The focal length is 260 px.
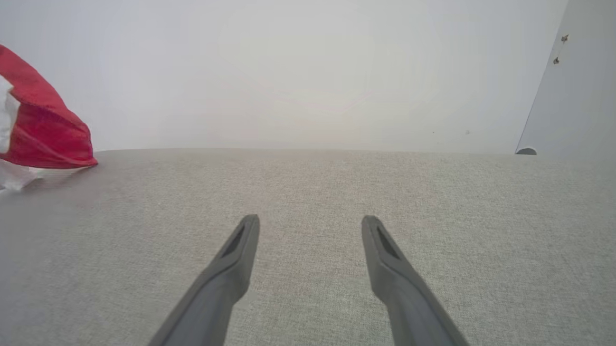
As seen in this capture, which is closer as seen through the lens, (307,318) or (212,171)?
(307,318)

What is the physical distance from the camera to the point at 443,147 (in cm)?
54.3

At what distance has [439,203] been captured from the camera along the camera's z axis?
25.6 centimetres

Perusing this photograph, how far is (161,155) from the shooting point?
0.450 metres

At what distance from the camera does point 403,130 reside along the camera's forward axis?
0.541 m

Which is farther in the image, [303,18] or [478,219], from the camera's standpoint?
[303,18]

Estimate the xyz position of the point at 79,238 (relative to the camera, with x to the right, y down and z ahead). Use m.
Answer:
(-0.244, 0.070, 0.271)

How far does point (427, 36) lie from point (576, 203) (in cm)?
33.5

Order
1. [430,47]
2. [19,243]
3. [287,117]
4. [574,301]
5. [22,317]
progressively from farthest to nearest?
[287,117]
[430,47]
[19,243]
[22,317]
[574,301]

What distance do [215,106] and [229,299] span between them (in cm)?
58.9

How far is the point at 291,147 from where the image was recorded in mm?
620

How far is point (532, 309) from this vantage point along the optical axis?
0.164 meters

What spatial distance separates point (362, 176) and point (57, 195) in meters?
0.431

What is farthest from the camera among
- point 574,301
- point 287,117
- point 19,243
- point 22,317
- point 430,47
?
point 287,117

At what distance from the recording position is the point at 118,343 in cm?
17.4

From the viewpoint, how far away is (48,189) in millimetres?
392

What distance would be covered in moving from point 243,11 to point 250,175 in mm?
334

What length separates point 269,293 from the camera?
192 millimetres

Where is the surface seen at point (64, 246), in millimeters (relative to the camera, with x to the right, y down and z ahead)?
(-255, 76, 263)

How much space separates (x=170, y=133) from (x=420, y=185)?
621mm

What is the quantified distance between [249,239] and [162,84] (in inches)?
25.00

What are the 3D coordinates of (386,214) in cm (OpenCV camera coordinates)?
(7.5, 4.0, 24.8)

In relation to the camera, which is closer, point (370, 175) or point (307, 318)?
point (307, 318)
